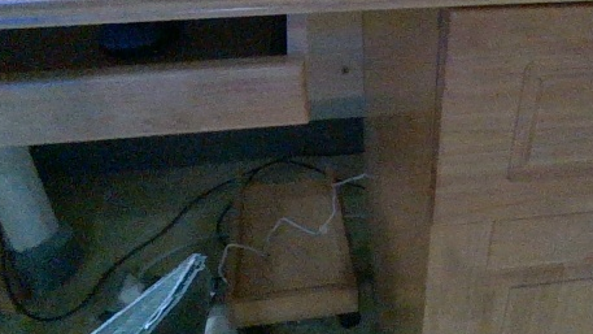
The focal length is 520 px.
**Question:** Right or left: which way to slide the gripper toward the drawer at <557, 95>?
A) right
B) left
**Answer:** A) right

**Question:** What advance is still needed to bring the fingertips level with the drawer at <557, 95>?
A) 14.5 centimeters
B) 7.1 centimeters
C) 29.6 centimeters
**Answer:** C) 29.6 centimeters

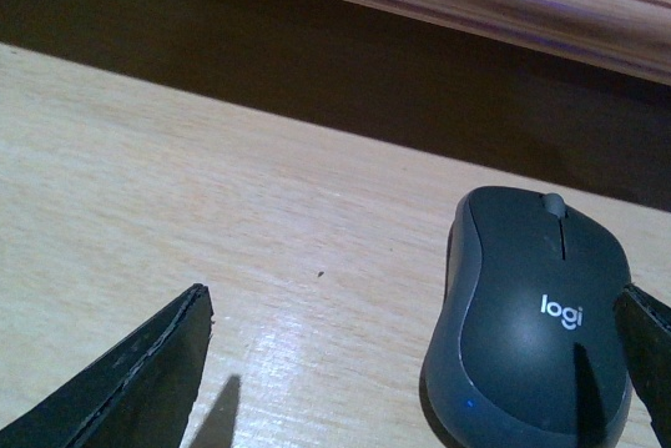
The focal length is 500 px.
**Question:** Right or left: which way to slide the gripper toward the mouse at <526, 383>?
A) right
B) left
**Answer:** A) right

**Question:** What advance is still needed to bring the fingertips level with the mouse at <526, 383>?
**Answer:** 0.7 centimeters

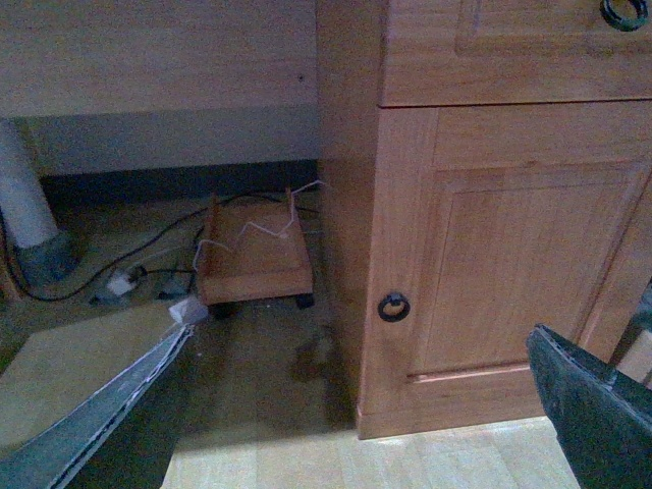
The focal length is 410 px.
**Question:** Right or left: which way to slide the gripper toward the drawer at <453, 51>?
A) left
B) right
**Answer:** B) right

**Question:** What advance is still needed to bring the fingertips level with the drawer at <453, 51>?
A) 20.0 centimeters
B) 31.6 centimeters
**Answer:** B) 31.6 centimeters

